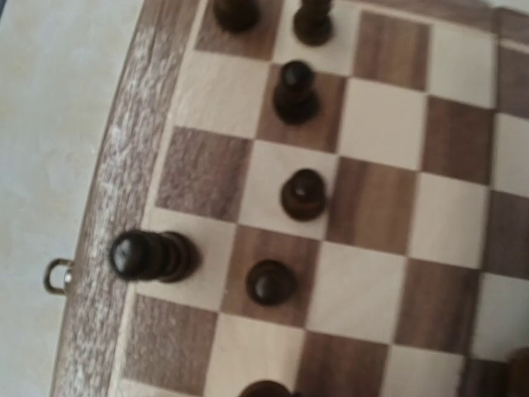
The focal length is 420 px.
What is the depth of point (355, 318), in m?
0.138
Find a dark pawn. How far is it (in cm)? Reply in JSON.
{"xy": [140, 255], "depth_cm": 9.7}
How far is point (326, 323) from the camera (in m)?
0.138
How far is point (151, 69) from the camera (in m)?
0.154
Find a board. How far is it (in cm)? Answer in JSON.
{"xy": [408, 305], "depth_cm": 13.8}
